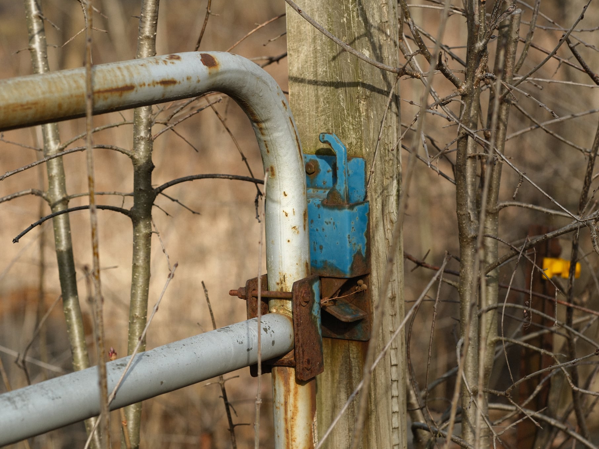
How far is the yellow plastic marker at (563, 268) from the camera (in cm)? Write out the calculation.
Opposite edges: (541, 267), (581, 269)
Physical span across the view ≈ 6.4 cm
Span in the image = √((581 − 541)² + (269 − 267)²) = 40 px
Focal length ≈ 2030 px
Distance from the camera = focal length × physical span / span in the image = 2030 × 6.4 / 40 = 324.8 cm
